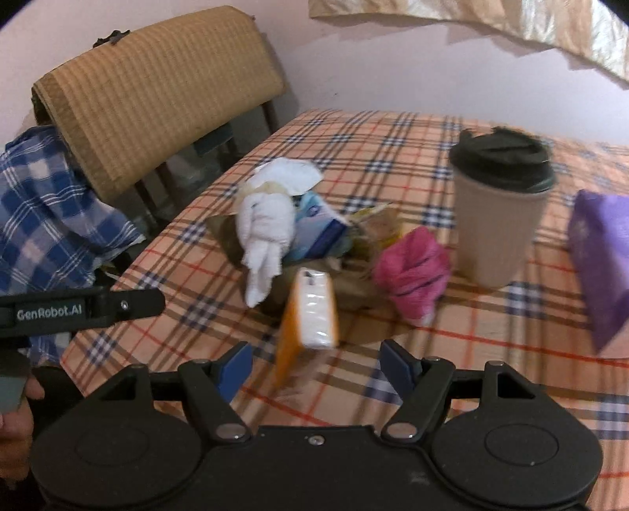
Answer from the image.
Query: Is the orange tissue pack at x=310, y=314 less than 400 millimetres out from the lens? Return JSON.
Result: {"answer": true}
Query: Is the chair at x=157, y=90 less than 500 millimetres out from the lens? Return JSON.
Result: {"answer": false}
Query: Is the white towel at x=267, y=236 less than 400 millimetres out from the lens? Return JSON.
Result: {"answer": true}
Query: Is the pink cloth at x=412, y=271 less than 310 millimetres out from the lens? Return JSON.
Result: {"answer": true}
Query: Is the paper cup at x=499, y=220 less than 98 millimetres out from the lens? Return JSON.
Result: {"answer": false}
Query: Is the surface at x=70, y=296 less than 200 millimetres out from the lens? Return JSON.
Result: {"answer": true}
